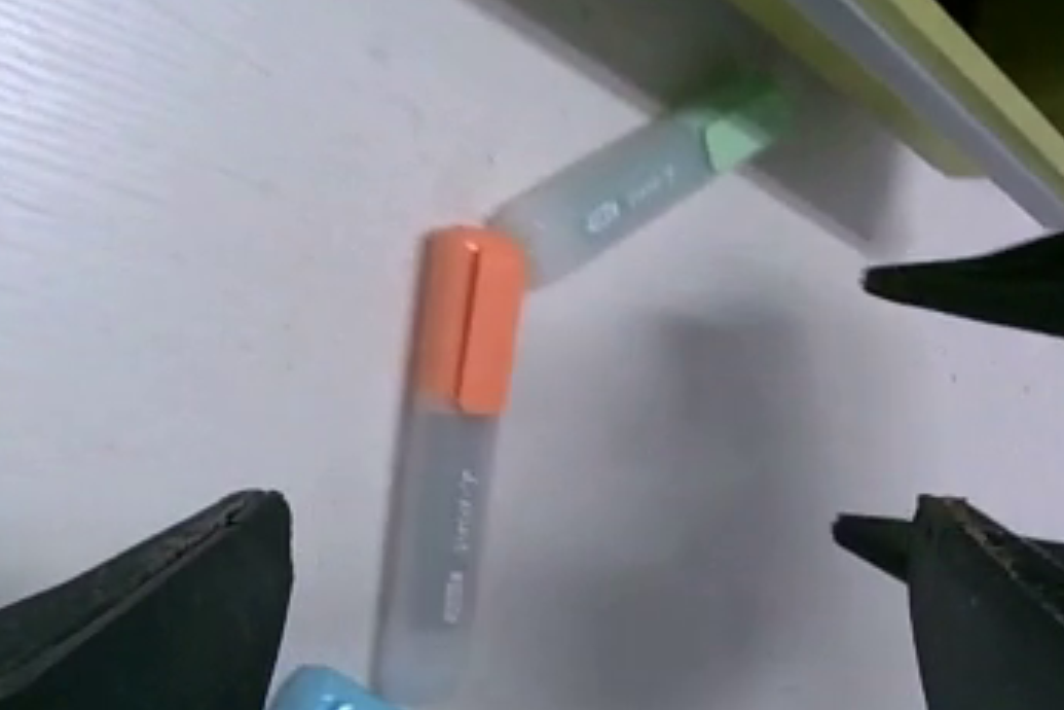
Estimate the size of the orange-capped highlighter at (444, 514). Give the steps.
True size ≈ 11.8 cm
Edge pixels: (421, 702), (480, 230)
Apparent size = √((480 - 421)² + (702 - 230)²) = 476 px
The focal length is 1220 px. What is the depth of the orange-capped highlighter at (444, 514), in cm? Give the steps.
Depth = focal length × true size / apparent size = 1220 × 11.8 / 476 = 30.2 cm
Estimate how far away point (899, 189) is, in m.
0.463
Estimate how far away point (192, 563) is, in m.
0.119
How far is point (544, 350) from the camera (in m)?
0.331
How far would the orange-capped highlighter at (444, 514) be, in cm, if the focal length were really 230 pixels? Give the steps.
Depth = focal length × true size / apparent size = 230 × 11.8 / 476 = 5.7 cm
